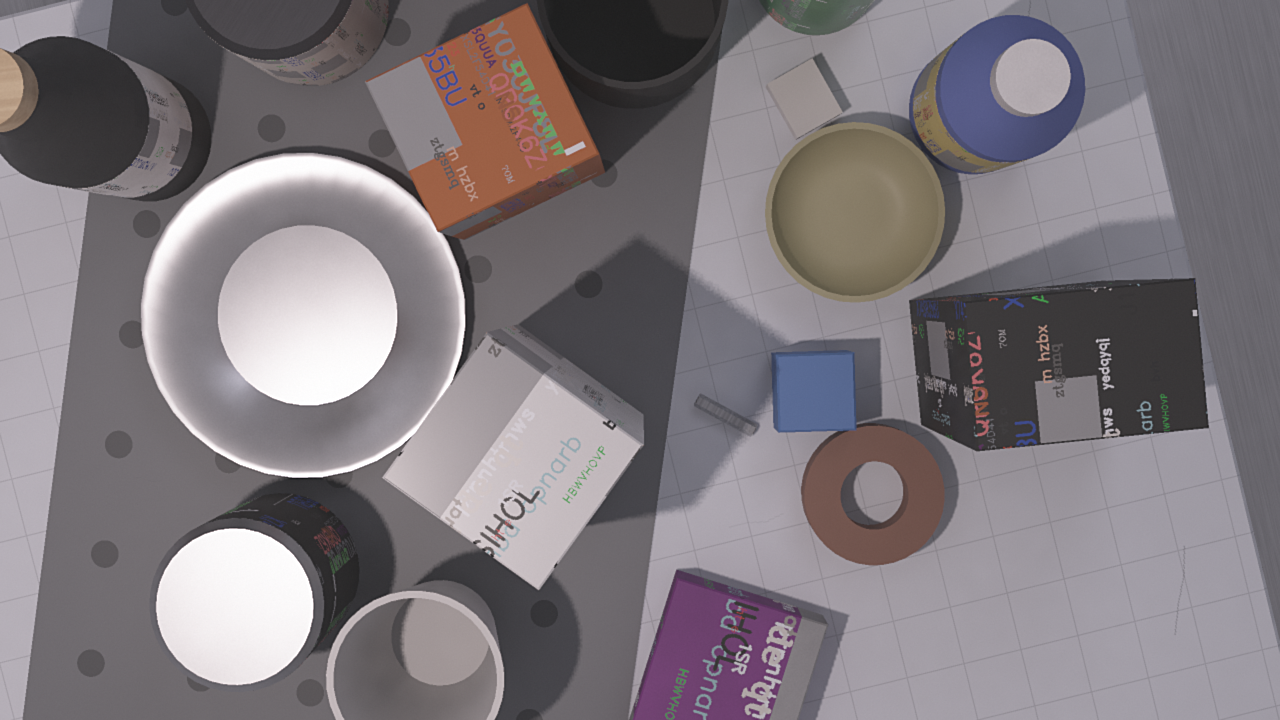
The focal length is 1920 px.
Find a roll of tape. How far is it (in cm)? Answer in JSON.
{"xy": [910, 512], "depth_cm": 90.0}
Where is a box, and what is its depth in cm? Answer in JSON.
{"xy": [1060, 363], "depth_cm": 76.1}
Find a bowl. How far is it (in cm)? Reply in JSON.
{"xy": [855, 212], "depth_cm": 91.0}
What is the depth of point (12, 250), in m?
0.915
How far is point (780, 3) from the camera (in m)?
0.857
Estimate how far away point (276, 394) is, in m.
0.912
